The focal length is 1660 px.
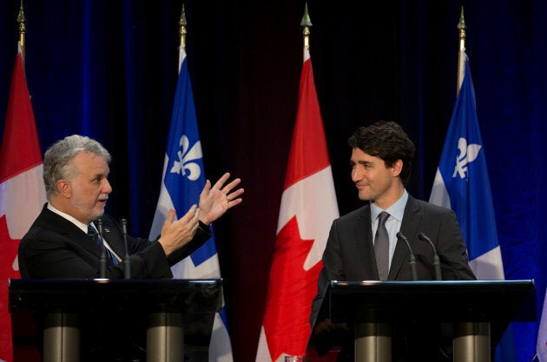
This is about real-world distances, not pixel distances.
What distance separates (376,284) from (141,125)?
5237 mm

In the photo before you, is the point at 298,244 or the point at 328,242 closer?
the point at 328,242

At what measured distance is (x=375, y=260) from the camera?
709 centimetres

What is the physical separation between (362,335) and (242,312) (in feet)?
15.9

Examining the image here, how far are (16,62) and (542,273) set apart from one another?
3385 millimetres

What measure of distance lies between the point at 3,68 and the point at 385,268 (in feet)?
12.8

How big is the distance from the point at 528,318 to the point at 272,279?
392 centimetres

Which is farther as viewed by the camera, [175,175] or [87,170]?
[175,175]

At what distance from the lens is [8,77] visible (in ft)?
33.5

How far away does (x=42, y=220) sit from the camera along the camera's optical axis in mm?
6766

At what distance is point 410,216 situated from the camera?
7184 millimetres

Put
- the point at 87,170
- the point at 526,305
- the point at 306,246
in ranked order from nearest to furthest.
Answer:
the point at 526,305 < the point at 87,170 < the point at 306,246

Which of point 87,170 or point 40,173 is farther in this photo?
point 40,173

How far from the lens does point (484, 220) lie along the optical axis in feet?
30.4

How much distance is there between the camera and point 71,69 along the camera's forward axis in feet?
33.6

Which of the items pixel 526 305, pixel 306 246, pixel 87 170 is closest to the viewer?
pixel 526 305

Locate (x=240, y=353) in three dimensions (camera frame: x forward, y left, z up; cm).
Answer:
(1025, 21, -107)

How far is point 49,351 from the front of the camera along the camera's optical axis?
5316 mm

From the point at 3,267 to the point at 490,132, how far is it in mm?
3186

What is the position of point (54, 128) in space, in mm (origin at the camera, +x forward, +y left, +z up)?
(10156, 1342, 319)

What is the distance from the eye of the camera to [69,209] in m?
6.87

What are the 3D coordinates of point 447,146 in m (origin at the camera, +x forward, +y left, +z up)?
(9.51, -1.00, 0.20)

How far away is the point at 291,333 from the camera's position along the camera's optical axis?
9062 millimetres
